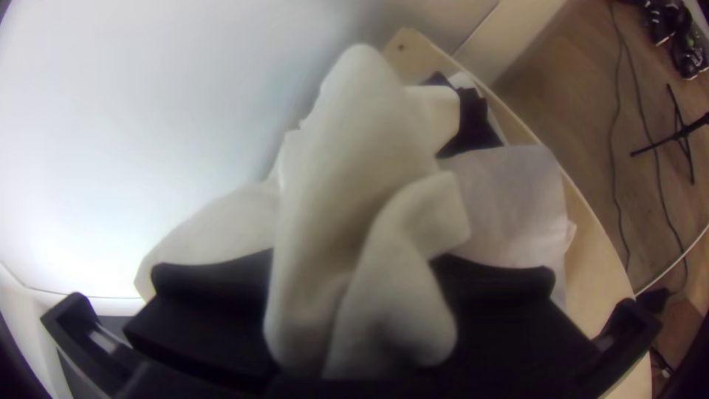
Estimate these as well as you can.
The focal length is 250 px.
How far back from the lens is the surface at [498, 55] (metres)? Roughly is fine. About 0.73 m
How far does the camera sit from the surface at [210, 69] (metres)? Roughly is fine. About 0.35 m
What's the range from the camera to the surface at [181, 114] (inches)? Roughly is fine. About 15 in
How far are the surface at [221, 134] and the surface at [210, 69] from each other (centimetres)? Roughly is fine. About 16 cm
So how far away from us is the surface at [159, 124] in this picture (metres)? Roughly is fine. About 0.36 m
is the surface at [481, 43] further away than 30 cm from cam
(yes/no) Yes
